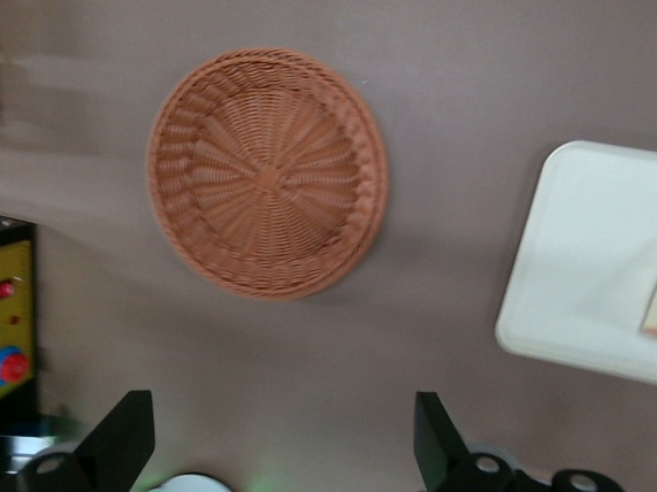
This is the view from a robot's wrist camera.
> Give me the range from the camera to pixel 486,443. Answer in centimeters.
~61.8 centimetres
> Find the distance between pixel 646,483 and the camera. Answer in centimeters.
~59.4 centimetres
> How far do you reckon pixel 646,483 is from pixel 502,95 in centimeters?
~54.3 centimetres
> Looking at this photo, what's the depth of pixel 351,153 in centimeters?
~53.6 centimetres
